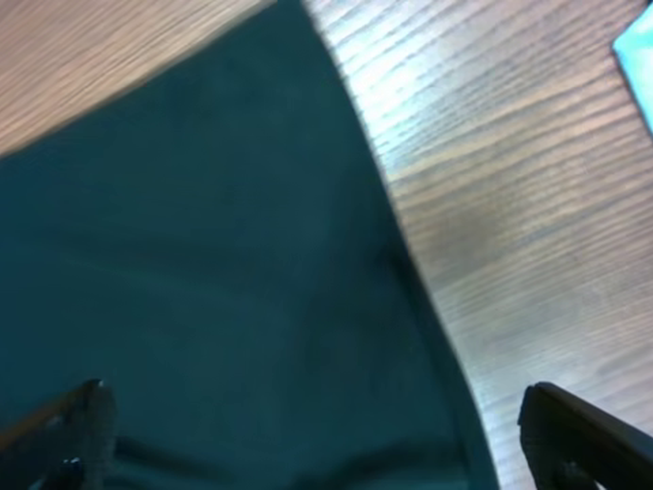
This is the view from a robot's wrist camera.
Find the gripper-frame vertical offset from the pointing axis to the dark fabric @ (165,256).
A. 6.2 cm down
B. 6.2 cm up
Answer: A.
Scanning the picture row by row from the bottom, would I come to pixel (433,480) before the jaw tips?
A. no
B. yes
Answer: B.
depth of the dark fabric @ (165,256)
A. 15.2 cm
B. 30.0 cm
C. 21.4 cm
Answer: B.
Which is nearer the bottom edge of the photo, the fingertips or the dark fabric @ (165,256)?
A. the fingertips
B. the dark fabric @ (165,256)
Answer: A.
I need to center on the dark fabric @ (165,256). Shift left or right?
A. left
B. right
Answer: A.
